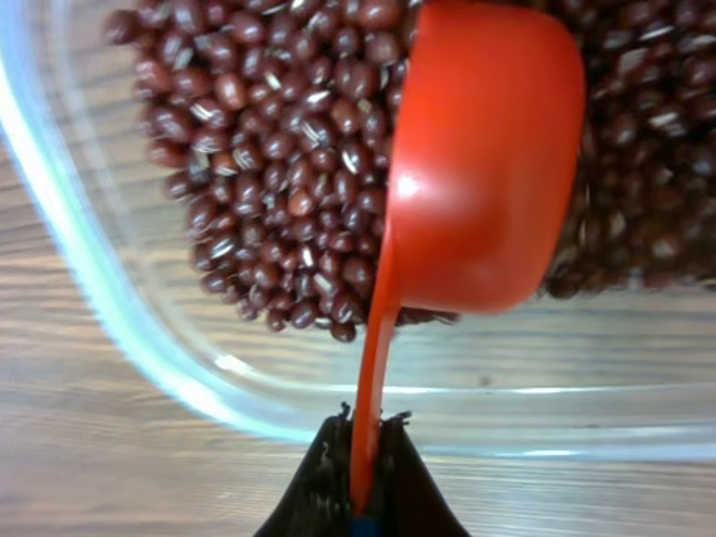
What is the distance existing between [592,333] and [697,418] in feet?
0.17

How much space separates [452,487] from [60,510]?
0.25 metres

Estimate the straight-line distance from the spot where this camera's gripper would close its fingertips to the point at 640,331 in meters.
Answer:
0.11

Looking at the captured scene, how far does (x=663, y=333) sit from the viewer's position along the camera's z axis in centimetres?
15.3

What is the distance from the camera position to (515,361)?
0.17 metres

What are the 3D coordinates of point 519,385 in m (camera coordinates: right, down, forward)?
(0.060, 0.043, 0.177)

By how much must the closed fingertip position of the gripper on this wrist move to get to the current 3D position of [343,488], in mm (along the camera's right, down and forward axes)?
(-5, -4, -28)

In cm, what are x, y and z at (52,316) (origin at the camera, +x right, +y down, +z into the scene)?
(-13.8, 2.2, 22.4)

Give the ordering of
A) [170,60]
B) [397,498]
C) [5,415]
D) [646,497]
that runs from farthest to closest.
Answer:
1. [5,415]
2. [646,497]
3. [170,60]
4. [397,498]

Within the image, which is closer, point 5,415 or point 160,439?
point 160,439

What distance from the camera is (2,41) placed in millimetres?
164

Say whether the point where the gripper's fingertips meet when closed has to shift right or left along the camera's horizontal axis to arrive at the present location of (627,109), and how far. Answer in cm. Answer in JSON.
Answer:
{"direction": "right", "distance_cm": 5.1}

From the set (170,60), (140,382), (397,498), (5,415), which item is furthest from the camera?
(5,415)

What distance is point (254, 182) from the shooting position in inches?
4.24

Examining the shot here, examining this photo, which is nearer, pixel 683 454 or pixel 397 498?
pixel 397 498

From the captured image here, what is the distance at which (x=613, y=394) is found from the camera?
0.17 metres

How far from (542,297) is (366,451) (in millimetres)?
105

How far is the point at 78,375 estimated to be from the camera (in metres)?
0.24

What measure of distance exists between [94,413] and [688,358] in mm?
265

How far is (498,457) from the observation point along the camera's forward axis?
0.20 metres

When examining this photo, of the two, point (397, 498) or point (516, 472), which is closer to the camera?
point (397, 498)

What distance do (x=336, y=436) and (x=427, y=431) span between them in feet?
0.42

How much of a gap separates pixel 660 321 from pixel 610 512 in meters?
0.10

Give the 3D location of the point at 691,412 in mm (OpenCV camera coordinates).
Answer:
(117, 50, 164)

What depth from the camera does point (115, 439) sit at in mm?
257

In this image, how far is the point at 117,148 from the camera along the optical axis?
173mm

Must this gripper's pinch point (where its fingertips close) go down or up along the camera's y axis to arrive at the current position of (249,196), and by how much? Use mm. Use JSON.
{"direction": "up", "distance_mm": 50}
